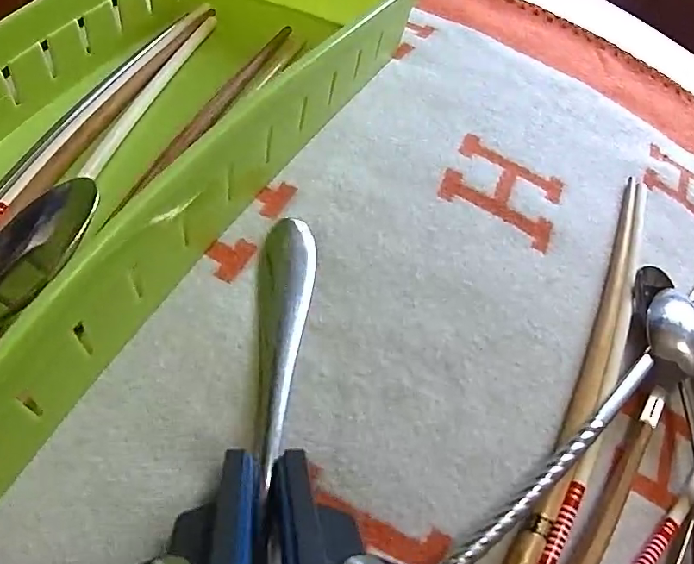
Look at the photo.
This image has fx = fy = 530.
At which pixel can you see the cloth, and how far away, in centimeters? (x=434, y=167), 19.5 cm
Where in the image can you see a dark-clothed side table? I can't spot any dark-clothed side table.
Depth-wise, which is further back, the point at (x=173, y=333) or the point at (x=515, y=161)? The point at (x=515, y=161)
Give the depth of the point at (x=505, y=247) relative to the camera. Approx. 17.9 cm
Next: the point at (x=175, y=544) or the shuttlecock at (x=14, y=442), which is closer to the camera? I can't see the shuttlecock here.
